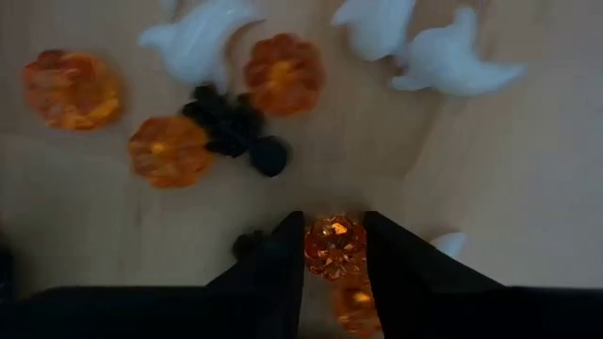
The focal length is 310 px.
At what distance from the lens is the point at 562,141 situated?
4.15 inches

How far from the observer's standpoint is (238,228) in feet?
0.360

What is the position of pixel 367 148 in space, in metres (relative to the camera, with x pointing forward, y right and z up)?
(0.103, 0.021, 0.008)

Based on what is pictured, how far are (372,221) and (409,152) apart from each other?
0.091 ft

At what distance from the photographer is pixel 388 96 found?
9.8 cm

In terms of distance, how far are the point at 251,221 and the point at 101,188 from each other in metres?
0.051

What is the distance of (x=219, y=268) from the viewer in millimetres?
114

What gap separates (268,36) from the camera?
3.49 inches

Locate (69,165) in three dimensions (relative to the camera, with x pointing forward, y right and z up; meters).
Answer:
(0.100, -0.077, 0.002)

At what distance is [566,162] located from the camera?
0.108 meters

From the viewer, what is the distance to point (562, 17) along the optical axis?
0.093m

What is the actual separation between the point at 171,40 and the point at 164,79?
0.050 feet

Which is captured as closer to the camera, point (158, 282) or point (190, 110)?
point (190, 110)

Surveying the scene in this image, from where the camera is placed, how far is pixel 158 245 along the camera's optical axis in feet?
0.362

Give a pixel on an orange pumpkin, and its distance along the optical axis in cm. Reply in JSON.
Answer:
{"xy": [334, 242], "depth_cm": 10.2}

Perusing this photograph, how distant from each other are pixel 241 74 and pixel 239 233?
5.5 cm

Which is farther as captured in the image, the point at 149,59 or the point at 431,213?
the point at 431,213
